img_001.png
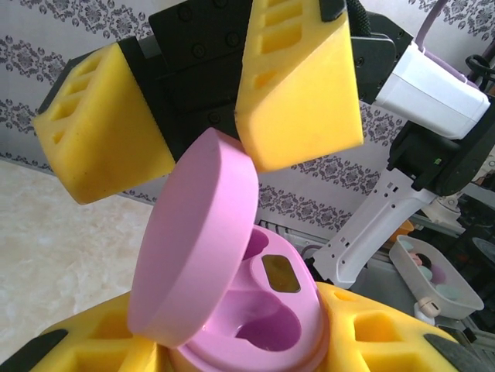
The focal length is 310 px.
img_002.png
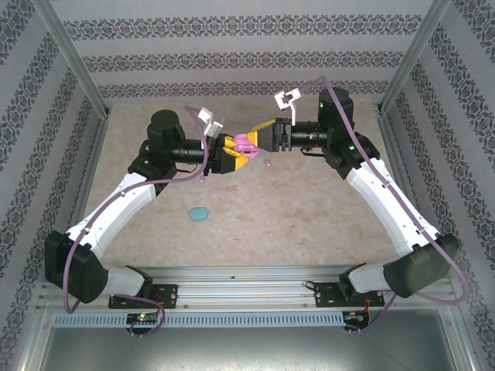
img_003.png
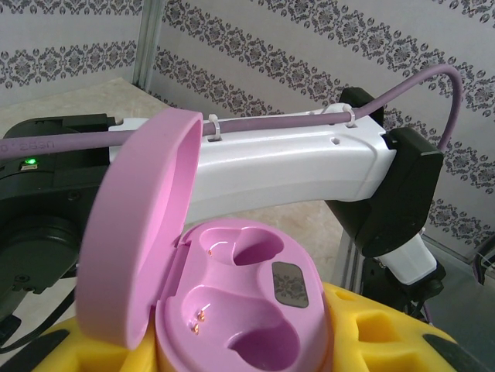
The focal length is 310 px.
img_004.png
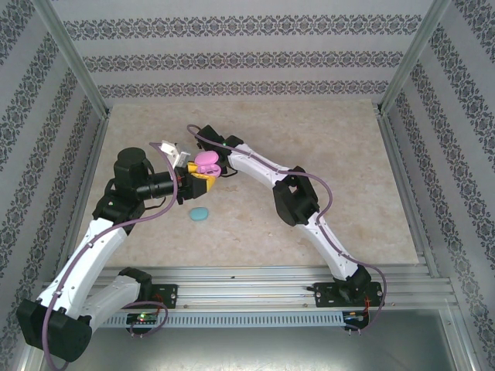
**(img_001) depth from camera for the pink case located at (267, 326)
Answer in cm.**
7.3

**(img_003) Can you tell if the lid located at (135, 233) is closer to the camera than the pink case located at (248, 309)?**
yep

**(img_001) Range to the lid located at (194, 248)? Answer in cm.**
5.5

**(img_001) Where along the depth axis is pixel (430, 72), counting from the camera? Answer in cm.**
27.4

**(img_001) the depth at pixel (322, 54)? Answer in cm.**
7.0

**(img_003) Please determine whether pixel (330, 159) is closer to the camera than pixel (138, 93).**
yep

